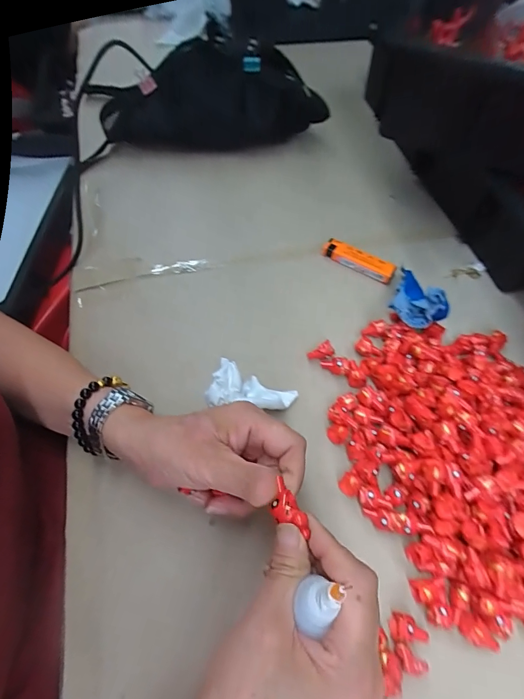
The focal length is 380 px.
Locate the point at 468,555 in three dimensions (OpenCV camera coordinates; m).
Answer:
(0.149, 0.149, 0.277)

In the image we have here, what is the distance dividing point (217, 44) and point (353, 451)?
50.7cm

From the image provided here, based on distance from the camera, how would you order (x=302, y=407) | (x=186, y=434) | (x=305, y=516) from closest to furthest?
(x=305, y=516)
(x=186, y=434)
(x=302, y=407)

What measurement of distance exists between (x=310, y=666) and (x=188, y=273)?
13.71 inches

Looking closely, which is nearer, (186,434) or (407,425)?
(186,434)

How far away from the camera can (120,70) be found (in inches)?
19.46

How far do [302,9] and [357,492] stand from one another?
0.827m

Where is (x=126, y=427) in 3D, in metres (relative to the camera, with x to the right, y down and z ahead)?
(-0.094, 0.054, 0.266)

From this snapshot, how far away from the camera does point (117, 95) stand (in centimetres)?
53.6

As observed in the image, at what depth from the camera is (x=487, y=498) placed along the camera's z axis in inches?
11.05

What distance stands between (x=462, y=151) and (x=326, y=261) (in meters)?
0.201

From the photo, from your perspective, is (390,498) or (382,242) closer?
(390,498)

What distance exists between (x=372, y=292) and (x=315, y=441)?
18.2cm

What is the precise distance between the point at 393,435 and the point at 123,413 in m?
0.214

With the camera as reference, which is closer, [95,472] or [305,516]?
[305,516]

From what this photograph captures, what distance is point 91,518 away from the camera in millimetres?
311

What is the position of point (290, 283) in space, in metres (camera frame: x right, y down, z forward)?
(0.032, -0.074, 0.431)

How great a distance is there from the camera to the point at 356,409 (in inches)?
13.27

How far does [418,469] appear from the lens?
0.298m

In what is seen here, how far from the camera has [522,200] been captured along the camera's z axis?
15.92 inches

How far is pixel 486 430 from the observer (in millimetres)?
309

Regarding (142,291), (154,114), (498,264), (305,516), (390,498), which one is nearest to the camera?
(305,516)

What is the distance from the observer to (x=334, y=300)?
43.7 cm
